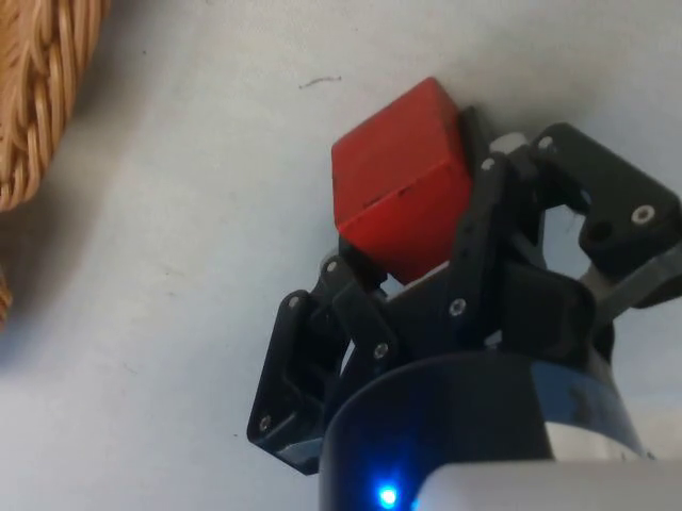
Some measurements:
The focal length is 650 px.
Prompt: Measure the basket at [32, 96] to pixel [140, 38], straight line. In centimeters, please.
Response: 6.6 centimetres

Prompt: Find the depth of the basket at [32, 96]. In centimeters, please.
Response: 17.1 centimetres

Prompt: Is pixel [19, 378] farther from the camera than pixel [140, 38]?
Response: yes

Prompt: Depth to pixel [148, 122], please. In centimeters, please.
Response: 25.2 centimetres

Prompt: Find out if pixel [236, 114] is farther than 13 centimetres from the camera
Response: yes

